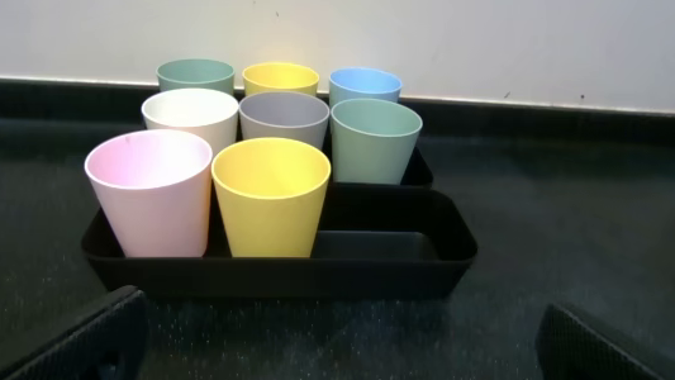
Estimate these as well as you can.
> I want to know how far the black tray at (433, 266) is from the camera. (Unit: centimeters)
26.8
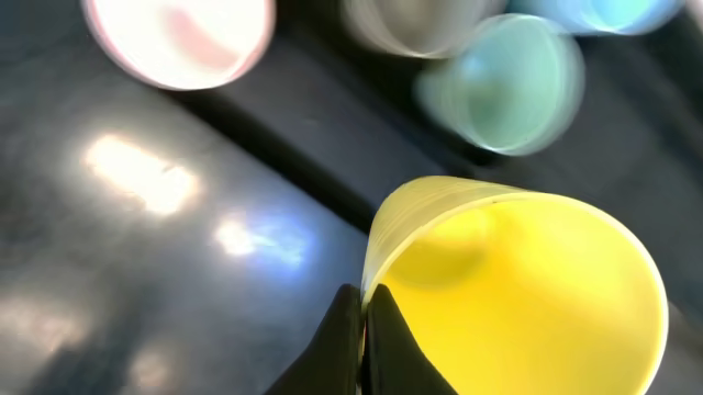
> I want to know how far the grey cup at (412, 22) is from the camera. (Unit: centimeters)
26.0
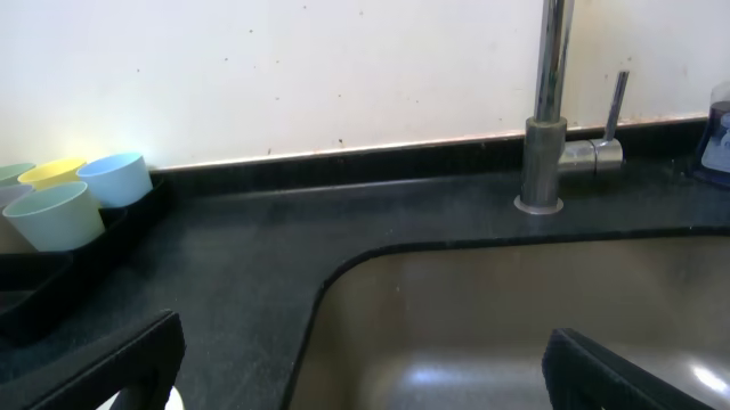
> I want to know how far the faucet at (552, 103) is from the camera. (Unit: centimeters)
35.7
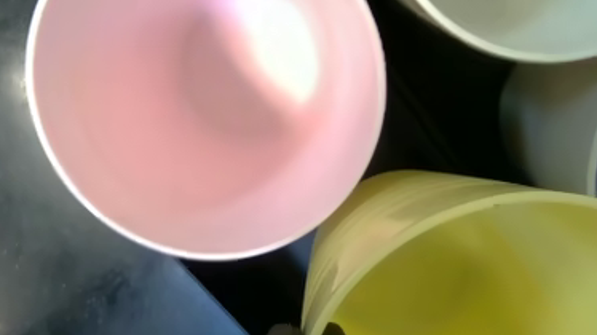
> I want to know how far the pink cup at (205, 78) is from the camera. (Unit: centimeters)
17.6
